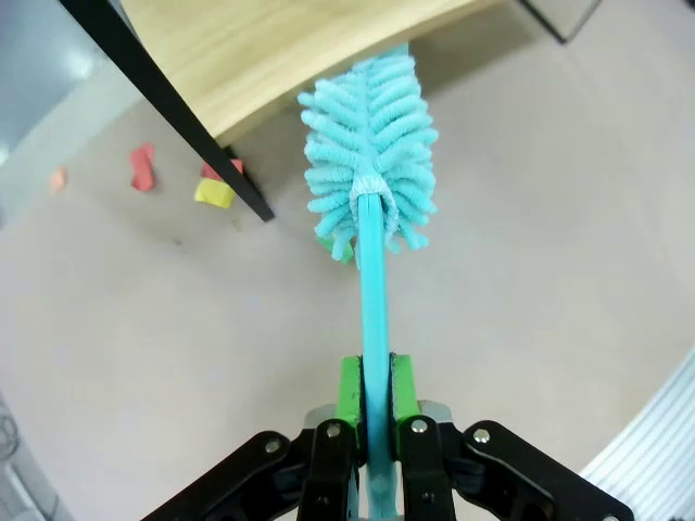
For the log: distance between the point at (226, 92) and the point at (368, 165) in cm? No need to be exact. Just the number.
10
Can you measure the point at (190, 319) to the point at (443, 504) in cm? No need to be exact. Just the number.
31
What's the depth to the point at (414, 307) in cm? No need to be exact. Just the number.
34
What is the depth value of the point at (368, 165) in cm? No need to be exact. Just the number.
15
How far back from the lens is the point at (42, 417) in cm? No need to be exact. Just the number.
32
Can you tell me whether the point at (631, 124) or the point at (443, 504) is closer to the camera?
point at (443, 504)
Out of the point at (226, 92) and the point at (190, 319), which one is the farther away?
point at (190, 319)
